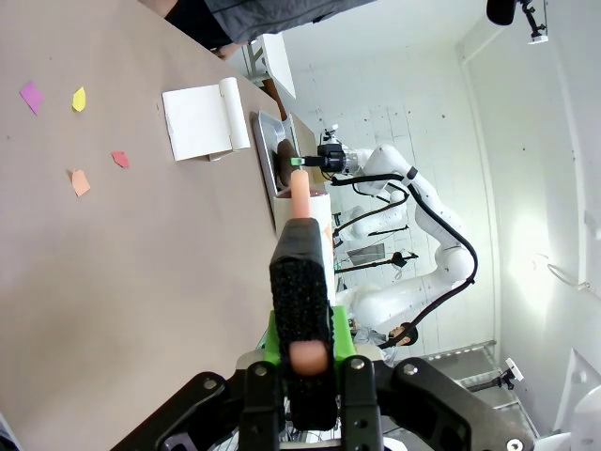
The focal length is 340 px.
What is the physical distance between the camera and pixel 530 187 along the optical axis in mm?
2617

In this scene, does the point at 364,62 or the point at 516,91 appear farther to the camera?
the point at 364,62

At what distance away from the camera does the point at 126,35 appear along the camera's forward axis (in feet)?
1.083

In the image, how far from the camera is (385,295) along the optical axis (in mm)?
1092

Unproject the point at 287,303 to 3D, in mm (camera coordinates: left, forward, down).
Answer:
(6, 107, 19)

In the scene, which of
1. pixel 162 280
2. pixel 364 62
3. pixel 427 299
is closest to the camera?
pixel 162 280

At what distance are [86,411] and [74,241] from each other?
5.69 inches

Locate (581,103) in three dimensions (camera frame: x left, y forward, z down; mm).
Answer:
(-1849, 1605, -942)

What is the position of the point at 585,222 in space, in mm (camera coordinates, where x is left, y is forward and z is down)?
(-1987, 1846, -153)

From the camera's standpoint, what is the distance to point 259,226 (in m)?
0.775

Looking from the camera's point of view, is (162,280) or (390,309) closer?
(162,280)

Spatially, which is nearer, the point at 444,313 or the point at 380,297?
the point at 380,297

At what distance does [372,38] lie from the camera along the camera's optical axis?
3238mm

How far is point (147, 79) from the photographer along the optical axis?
38.4 centimetres

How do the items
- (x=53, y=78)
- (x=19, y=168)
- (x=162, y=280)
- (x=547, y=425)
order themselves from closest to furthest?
(x=19, y=168) < (x=53, y=78) < (x=162, y=280) < (x=547, y=425)

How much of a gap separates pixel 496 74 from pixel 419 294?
2904mm

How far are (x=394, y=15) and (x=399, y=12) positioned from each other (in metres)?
0.065

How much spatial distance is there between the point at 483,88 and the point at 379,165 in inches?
120.09

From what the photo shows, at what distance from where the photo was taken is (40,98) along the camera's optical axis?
0.207 metres

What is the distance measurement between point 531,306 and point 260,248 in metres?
3.171

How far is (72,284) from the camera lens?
236 mm

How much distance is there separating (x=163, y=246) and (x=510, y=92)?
3304 mm

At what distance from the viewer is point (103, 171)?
29.4 cm
